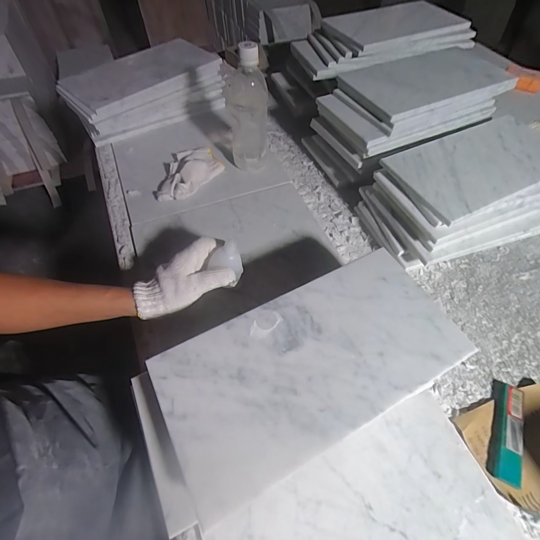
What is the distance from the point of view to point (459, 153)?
0.505 m

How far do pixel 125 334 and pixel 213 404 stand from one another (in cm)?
45.7

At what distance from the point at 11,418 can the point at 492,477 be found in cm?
52.6

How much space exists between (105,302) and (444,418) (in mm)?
439

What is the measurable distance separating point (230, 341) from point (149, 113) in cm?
58.5

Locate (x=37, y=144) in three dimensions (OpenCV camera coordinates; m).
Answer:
(-1.088, -0.591, 1.451)

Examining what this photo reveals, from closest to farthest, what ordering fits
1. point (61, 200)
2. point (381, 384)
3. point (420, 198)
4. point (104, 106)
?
point (381, 384) → point (420, 198) → point (104, 106) → point (61, 200)

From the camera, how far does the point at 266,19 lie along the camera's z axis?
1413mm

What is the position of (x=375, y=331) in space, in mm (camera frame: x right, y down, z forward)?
(113, 66, 330)

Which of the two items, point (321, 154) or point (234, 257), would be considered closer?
point (234, 257)

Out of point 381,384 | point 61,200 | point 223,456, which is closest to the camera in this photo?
point 223,456

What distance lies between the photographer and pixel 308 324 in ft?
1.088

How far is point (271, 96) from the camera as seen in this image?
2.563ft

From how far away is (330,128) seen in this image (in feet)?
1.927

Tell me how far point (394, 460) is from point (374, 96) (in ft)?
1.838

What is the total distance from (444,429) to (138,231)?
1.735ft

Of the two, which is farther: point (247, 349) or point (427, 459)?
point (427, 459)

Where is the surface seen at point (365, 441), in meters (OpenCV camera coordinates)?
(0.109, 0.195, 0.353)

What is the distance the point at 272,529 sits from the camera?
0.313 metres

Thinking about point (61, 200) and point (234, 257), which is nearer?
point (234, 257)

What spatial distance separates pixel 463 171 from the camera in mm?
478

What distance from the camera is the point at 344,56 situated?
2.106 feet

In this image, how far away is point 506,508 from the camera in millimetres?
329
